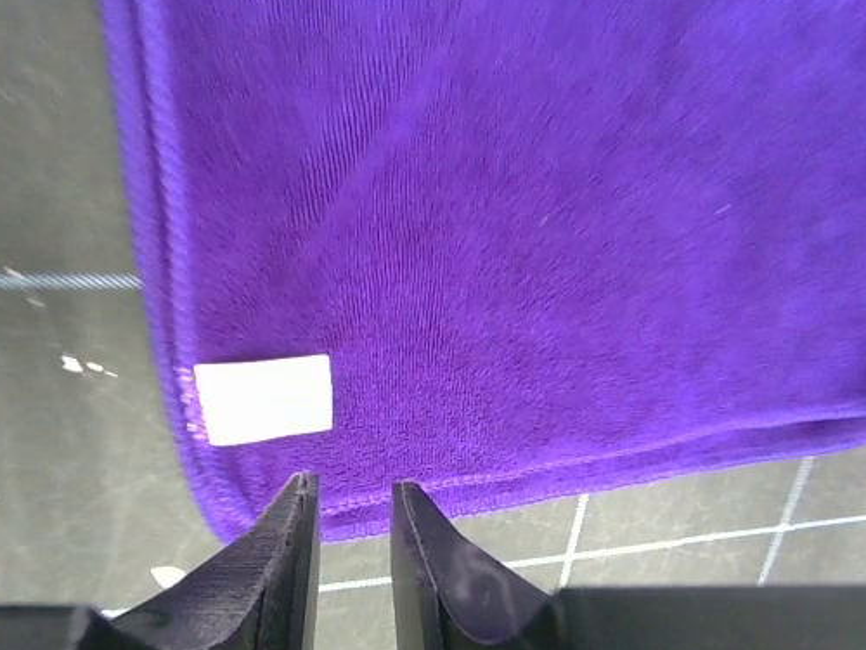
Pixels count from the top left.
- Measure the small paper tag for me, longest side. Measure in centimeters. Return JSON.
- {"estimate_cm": 3.8}
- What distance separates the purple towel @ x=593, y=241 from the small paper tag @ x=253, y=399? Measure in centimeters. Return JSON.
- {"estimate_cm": 11.6}
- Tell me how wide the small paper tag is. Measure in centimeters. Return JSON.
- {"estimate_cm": 2.4}
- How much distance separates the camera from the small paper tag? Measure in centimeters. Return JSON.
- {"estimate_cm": 19.7}
